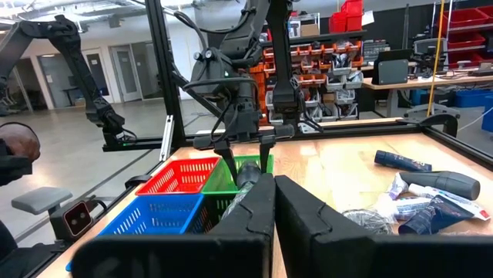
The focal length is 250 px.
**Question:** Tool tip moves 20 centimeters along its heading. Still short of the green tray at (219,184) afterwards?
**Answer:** yes

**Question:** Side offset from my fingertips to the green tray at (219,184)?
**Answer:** Maybe 6.5 centimeters left.

